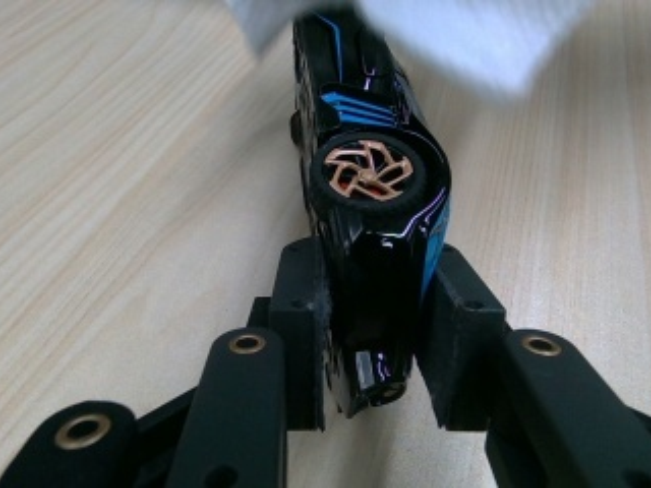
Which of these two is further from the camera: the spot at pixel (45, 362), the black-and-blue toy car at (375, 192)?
the spot at pixel (45, 362)
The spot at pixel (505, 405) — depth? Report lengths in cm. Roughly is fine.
approx. 7cm
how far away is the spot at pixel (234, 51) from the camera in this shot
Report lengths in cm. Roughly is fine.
approx. 23cm
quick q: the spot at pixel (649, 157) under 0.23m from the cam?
yep
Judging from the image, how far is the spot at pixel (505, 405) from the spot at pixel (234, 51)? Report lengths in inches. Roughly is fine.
approx. 9in
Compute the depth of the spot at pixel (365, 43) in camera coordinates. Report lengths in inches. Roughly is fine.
approx. 4in
